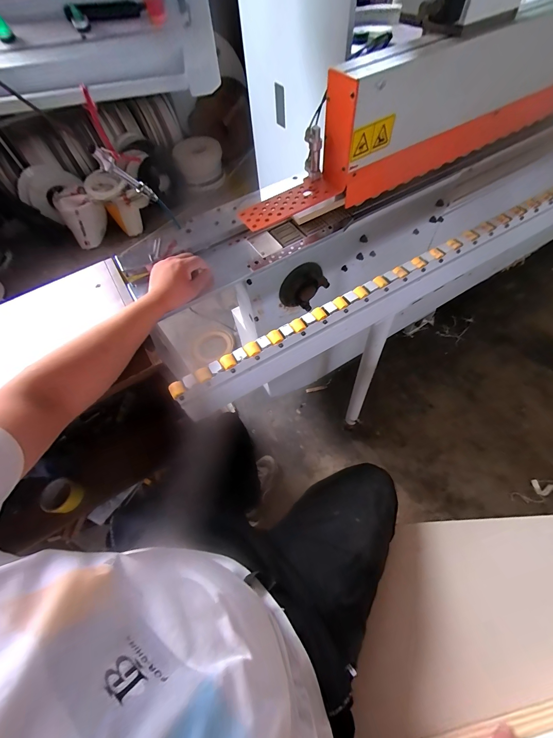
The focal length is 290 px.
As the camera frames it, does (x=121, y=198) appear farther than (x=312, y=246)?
Yes

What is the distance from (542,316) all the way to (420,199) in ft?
4.05

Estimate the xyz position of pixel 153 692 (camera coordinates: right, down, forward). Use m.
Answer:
(-0.093, 0.244, 0.219)

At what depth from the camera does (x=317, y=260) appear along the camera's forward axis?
0.73 m

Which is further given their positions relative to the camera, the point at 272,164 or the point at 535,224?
the point at 272,164

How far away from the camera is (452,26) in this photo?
509 mm

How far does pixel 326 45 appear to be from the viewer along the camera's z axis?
1.02m

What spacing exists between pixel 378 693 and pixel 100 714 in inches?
22.60

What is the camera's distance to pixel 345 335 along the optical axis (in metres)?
0.62

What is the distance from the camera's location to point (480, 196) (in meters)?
0.89

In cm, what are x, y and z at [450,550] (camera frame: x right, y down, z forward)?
(35.3, 36.6, 58.6)

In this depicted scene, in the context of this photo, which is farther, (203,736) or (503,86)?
(503,86)

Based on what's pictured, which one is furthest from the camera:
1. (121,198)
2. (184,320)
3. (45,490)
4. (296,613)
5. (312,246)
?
(121,198)

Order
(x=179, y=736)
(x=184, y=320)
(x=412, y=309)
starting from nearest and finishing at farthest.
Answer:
(x=179, y=736) < (x=412, y=309) < (x=184, y=320)

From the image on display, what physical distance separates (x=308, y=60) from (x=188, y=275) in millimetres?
1132

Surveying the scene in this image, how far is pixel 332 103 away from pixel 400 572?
933 millimetres

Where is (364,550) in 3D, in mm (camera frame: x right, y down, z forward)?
(151, 310, 496)

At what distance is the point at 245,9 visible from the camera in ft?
2.78

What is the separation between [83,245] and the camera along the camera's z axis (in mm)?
2072

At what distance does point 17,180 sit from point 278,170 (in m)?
1.88

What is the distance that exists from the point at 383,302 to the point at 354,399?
1.635 feet

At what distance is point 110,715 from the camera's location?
0.19 metres

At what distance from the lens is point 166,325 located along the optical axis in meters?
1.56
